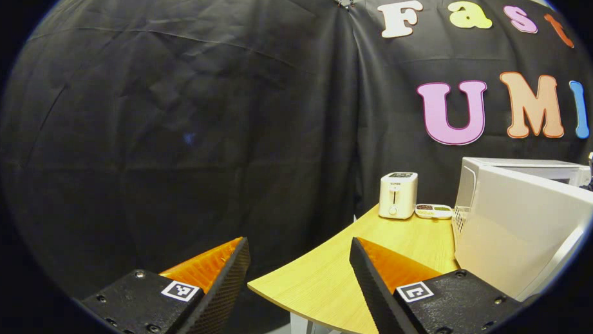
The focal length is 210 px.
In this picture, how far from the camera is pixel (357,155)?
995 mm
What's the distance from my viewpoint to pixel (421,222)?
620 mm
distance from pixel (421,222) to pixel (357,155)?
497 mm
